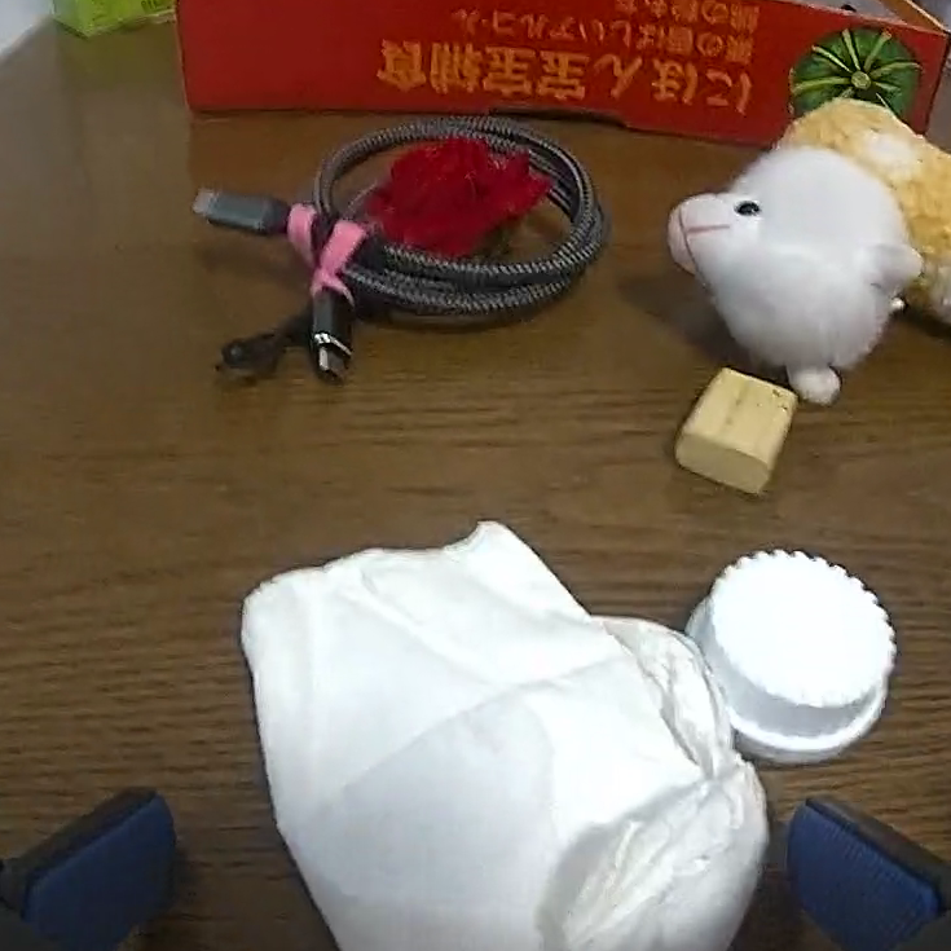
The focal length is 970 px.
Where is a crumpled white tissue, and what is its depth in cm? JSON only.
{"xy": [502, 805], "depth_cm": 13.3}
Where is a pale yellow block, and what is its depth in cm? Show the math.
Pixel: (738, 430)
Edges: (689, 412), (782, 448)
Size in pixels = sqrt((782 - 689)^2 + (448 - 412)^2) = 100 px
Physical size: about 2.3 cm
Depth = focal length * physical size / size in pixels = 970 * 2.3 / 100 = 22.3 cm
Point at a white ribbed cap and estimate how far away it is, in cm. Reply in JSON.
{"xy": [800, 656], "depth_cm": 16.4}
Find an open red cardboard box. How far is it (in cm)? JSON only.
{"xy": [554, 48], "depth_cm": 34.3}
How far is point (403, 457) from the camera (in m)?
0.219
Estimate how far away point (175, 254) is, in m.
0.283
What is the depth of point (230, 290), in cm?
26.8
